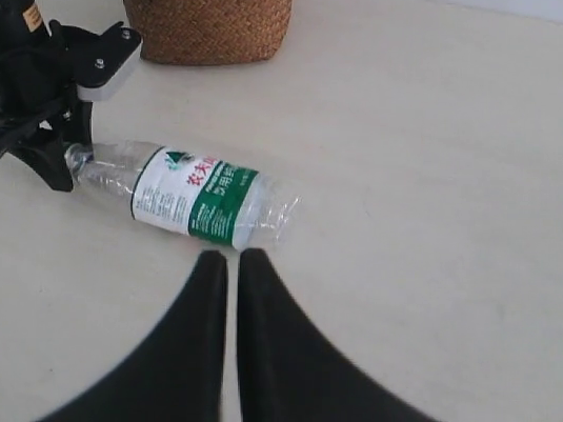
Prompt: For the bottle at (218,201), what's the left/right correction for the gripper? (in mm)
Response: Left by 10 mm

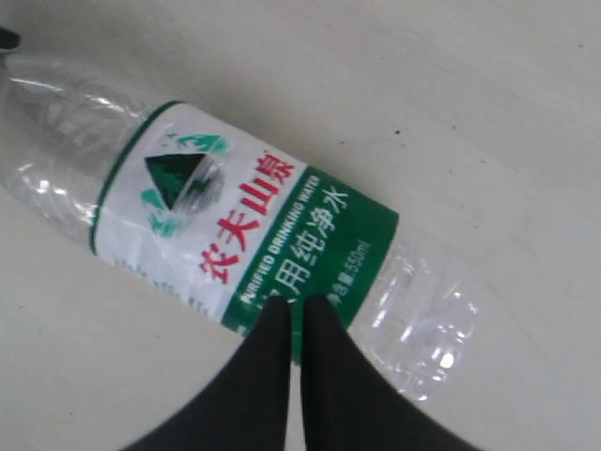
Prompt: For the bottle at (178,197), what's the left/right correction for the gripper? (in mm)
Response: Left by 40 mm

